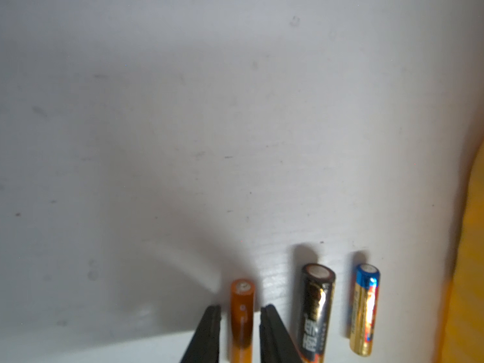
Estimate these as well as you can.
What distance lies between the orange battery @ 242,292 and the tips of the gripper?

1.4 centimetres

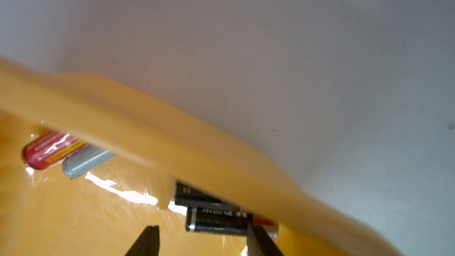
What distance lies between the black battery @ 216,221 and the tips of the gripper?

1.1 centimetres

